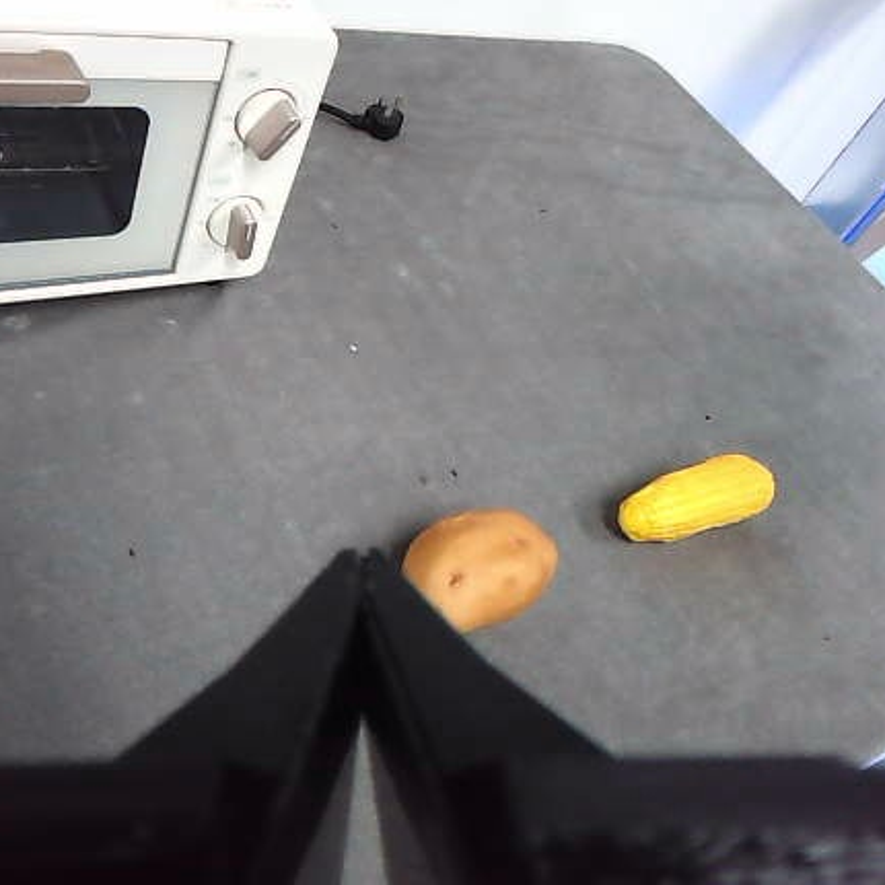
Q: Starting at the corn and applying the offset to the potato twice, on which side of the potato do you land, left or right?
A: left
Q: Bucketing x into two bins where bin 0 is the left half, which does the corn fall in, column 0 or column 1?
A: column 1
